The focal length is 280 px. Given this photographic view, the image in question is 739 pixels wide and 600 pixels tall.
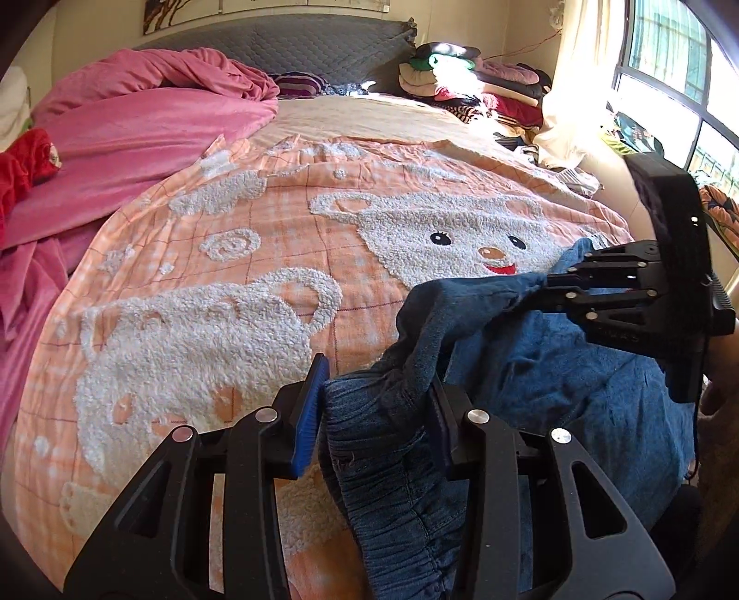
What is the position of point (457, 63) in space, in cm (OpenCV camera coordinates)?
(53.6, -139.1, 123.6)

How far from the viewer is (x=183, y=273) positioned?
247 millimetres

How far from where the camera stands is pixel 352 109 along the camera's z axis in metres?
0.963

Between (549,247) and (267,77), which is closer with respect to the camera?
(549,247)

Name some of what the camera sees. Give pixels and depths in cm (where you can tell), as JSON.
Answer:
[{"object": "orange bear-pattern blanket", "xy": [257, 258], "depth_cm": 26.9}, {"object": "window", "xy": [670, 61]}, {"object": "pink duvet", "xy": [138, 124]}, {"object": "grey headboard", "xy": [285, 47]}]

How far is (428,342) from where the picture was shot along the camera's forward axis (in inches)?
4.57

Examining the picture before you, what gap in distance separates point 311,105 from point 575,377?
130.0 centimetres

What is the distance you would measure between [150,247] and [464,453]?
36.7 centimetres

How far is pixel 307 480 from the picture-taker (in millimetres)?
136

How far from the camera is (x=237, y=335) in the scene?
0.194 meters

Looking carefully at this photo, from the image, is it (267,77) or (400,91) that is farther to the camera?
(400,91)

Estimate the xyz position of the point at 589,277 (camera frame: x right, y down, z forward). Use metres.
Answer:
(0.169, -0.013, 0.170)

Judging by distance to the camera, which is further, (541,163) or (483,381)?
(541,163)

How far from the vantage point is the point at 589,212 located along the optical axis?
1.524 feet

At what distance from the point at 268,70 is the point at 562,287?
1906 mm

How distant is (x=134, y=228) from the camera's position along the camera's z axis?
0.285 metres

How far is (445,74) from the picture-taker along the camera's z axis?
125.0 centimetres

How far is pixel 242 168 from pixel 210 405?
378 mm
